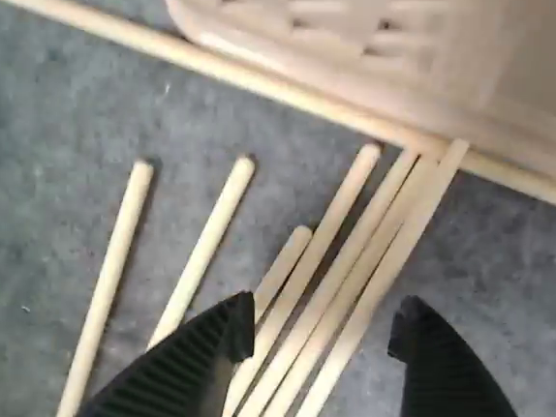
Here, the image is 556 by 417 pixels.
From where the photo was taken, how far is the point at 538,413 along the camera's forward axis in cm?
13.3

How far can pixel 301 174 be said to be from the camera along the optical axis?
12.6cm

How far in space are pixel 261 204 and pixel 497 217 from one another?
68mm

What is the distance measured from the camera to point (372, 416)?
0.137 m

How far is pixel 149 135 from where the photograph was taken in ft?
0.418

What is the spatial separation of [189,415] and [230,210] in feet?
0.196

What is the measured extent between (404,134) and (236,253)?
5.9 cm

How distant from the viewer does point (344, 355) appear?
0.431 ft

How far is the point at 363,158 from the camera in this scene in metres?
0.122

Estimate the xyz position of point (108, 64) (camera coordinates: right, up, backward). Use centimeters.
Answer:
(-4.7, 4.0, -12.5)

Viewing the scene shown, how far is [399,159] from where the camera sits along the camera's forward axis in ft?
0.399

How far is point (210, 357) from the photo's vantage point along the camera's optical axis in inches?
3.79

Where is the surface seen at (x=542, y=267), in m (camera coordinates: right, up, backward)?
(0.077, -0.017, -0.126)

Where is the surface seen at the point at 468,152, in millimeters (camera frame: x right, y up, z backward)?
(52, 15, -120)

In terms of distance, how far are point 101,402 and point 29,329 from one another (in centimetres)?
7.5

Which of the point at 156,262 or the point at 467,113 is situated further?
the point at 156,262

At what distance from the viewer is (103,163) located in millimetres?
130

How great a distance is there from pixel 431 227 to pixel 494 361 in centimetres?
4.7

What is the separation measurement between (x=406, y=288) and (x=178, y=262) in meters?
0.069

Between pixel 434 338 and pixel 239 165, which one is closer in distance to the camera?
pixel 434 338
